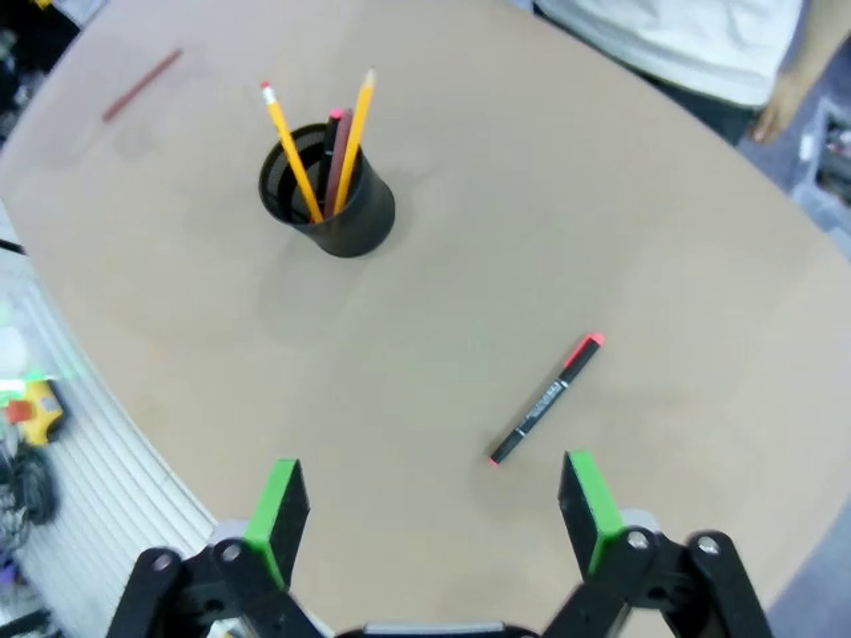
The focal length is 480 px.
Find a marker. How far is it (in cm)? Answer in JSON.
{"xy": [592, 342], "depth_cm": 37.5}
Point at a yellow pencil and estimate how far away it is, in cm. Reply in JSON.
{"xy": [275, 112], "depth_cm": 31.7}
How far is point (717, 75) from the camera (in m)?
0.433
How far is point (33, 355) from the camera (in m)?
0.657
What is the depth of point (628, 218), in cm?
38.7
